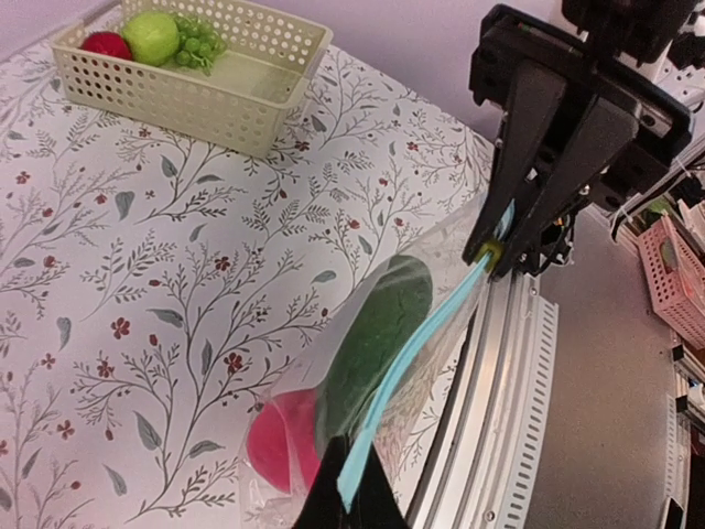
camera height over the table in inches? 11.6
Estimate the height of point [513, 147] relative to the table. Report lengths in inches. 9.3
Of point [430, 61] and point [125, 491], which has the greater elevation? point [430, 61]
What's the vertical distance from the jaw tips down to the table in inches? 7.7
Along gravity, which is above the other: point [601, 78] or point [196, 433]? point [601, 78]
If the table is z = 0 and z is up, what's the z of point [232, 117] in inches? 2.0
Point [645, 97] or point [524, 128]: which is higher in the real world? point [645, 97]
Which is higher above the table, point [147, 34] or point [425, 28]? point [425, 28]
